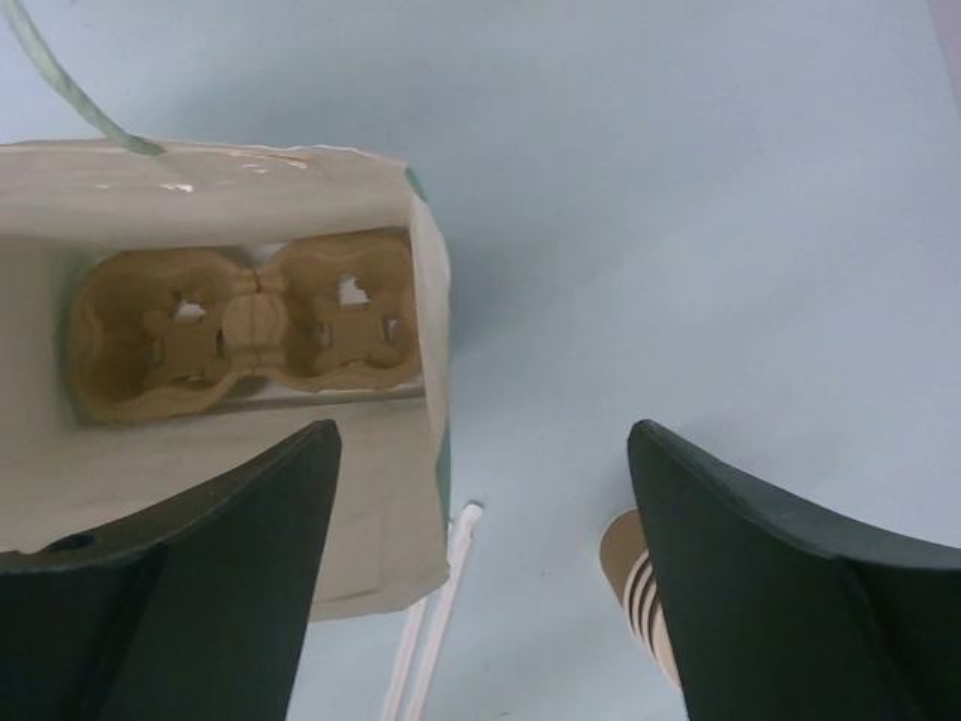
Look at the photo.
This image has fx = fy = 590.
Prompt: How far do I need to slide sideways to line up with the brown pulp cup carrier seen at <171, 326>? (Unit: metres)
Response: left by 0.207 m

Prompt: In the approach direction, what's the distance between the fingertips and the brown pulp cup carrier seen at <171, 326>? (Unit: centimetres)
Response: 18.1 cm

